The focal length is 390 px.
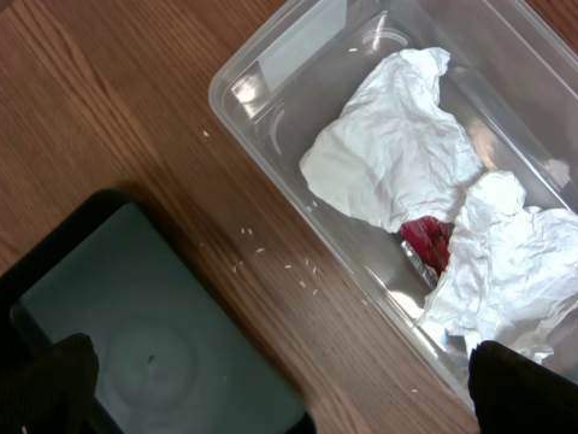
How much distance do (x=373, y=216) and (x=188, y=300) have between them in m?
0.18

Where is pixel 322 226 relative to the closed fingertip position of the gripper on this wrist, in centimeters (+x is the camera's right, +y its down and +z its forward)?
(3.1, -2.6, 24.9)

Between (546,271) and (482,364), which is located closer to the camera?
(482,364)

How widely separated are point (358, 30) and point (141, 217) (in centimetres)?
25.4

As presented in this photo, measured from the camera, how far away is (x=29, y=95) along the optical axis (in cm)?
36.5

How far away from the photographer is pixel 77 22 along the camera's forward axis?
36.4 centimetres

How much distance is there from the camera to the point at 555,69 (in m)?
0.32

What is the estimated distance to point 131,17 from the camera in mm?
361

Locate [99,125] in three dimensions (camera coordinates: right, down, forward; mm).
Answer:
(-176, -84, 360)

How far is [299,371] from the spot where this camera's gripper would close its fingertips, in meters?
0.27

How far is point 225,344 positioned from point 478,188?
249mm

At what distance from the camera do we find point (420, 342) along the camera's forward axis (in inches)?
13.39

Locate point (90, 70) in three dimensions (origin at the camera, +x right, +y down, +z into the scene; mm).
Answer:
(-185, -137, 362)

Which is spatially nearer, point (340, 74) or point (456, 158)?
point (456, 158)

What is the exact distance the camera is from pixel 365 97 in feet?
1.03

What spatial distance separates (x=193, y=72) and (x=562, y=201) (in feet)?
1.12

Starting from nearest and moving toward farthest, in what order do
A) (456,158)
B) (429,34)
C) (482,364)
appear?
(482,364) → (456,158) → (429,34)

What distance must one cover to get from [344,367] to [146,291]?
0.19m

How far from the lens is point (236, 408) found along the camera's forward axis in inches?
13.62

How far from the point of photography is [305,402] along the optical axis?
34.6cm

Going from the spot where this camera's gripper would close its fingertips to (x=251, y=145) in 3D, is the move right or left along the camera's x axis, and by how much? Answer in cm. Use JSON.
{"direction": "left", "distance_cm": 3.2}

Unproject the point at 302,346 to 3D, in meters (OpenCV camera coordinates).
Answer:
(0.012, 0.115, 0.347)

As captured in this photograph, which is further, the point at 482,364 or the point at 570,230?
the point at 570,230

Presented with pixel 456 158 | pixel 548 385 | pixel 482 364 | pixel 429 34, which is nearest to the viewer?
pixel 548 385

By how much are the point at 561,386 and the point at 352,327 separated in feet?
0.93

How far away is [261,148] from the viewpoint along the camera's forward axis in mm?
349

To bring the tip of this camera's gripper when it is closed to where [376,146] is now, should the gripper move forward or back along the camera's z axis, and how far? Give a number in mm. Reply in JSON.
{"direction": "forward", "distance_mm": 212}
